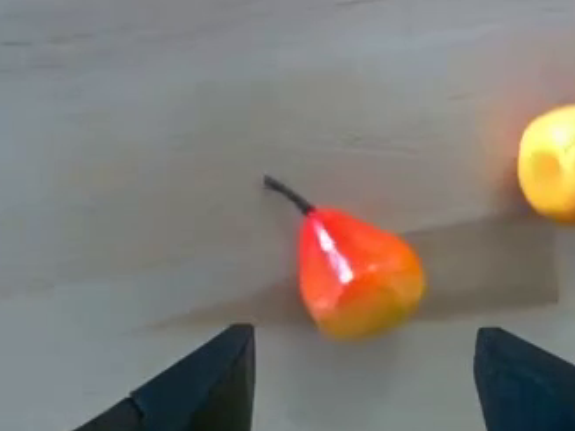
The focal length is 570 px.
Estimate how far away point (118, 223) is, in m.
0.149
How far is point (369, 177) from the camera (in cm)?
15.6
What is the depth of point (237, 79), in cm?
14.6
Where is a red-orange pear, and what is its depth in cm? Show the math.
Pixel: (356, 274)
Endpoints: (297, 263), (392, 233)
Size in pixels = √((392 − 297)² + (263 − 233)²) = 100 px
Physical size ≈ 2.5 cm
Distance from the camera = focal length × physical size / size in pixels = 570 × 2.5 / 100 = 14.2 cm
